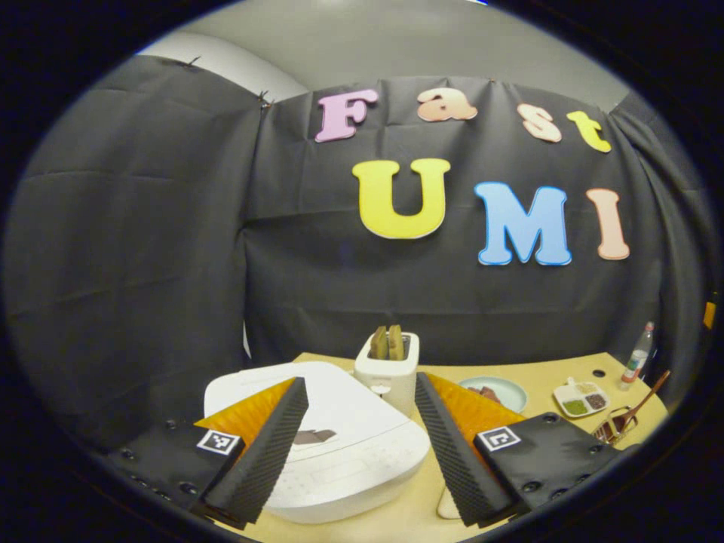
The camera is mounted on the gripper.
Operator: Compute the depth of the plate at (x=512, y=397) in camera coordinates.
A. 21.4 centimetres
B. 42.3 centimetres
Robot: B. 42.3 centimetres
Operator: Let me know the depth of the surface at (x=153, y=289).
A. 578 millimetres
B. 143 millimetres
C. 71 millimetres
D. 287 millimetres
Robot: A. 578 millimetres
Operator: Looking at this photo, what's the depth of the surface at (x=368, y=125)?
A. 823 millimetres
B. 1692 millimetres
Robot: A. 823 millimetres
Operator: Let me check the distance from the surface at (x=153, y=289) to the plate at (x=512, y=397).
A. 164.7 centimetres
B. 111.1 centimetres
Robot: B. 111.1 centimetres
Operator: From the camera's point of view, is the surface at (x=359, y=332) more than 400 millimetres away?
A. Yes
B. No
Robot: A. Yes
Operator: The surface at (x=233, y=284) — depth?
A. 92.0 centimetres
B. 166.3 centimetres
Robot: A. 92.0 centimetres
